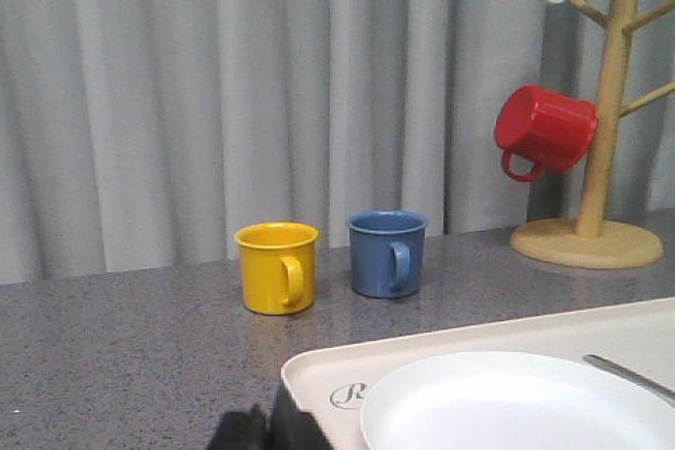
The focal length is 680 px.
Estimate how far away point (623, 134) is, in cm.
83.7
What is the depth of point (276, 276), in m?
0.619
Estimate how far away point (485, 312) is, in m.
0.619
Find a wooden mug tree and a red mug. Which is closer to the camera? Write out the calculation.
Wooden mug tree: pixel (587, 241), depth ≈ 75.8 cm
Red mug: pixel (547, 126), depth ≈ 68.0 cm
Depths: 68.0 < 75.8
Closer to the camera: red mug
